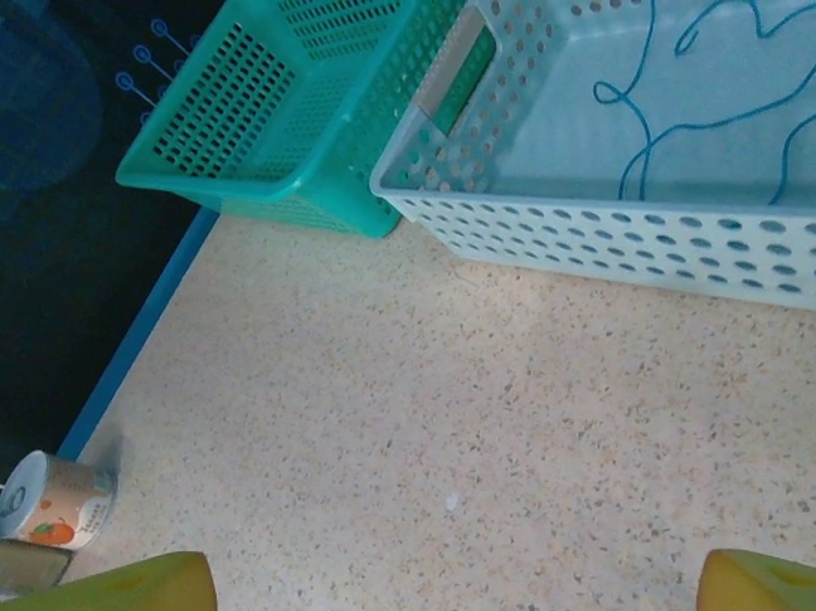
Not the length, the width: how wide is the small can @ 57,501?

About 0.095 metres across.

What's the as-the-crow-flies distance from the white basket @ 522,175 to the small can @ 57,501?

That's roughly 0.452 metres.

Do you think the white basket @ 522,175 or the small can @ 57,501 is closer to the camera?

The white basket.

